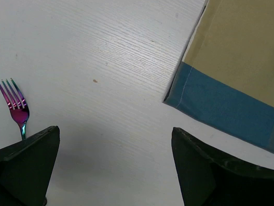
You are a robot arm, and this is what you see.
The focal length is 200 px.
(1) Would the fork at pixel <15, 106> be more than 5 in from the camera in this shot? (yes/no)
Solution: yes
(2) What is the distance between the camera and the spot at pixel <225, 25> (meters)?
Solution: approx. 0.313 m
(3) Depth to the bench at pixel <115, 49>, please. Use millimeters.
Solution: approx. 295 mm
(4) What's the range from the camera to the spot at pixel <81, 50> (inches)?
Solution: approx. 11.3 in
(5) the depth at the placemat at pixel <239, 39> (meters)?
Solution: approx. 0.318 m
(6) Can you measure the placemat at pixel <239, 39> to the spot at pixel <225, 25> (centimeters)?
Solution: approx. 3.0 cm
